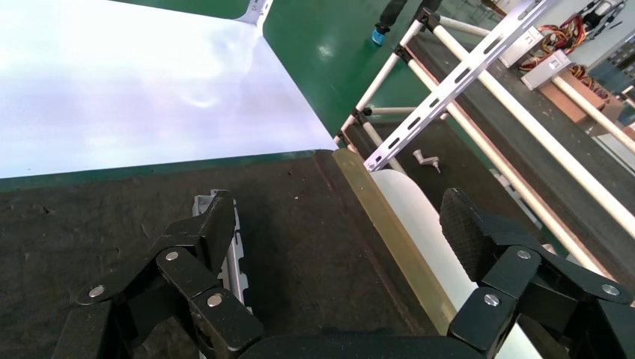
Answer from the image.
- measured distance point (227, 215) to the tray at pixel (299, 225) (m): 0.18
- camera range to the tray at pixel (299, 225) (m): 0.32
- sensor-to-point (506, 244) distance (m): 0.11
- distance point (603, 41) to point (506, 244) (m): 6.48
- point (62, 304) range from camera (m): 0.20
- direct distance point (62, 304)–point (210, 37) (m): 0.56
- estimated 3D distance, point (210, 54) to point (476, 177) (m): 1.18
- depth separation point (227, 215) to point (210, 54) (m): 0.45
